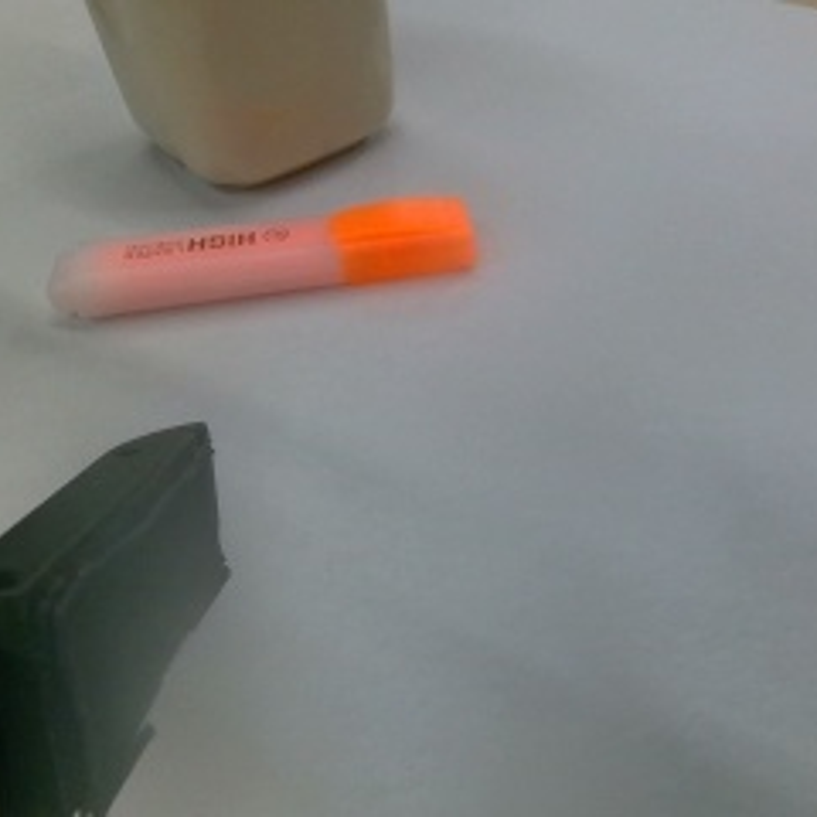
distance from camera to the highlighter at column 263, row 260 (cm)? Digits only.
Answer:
20.8
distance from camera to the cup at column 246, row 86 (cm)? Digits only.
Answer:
22.5
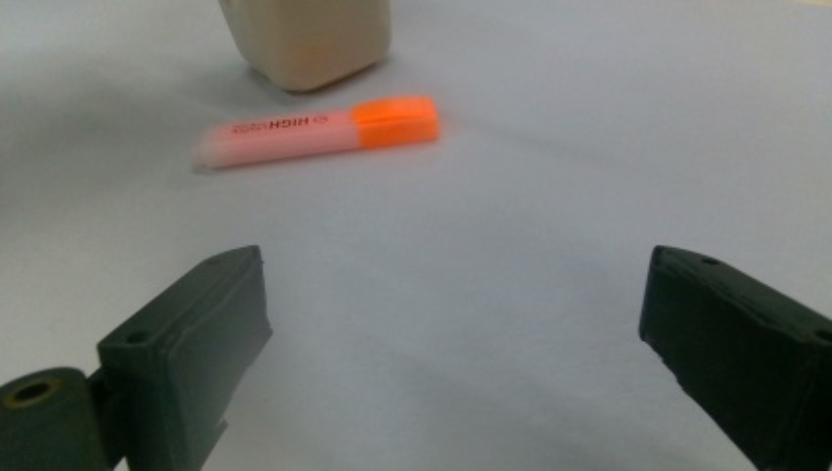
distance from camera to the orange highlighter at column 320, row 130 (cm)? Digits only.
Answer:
20.2
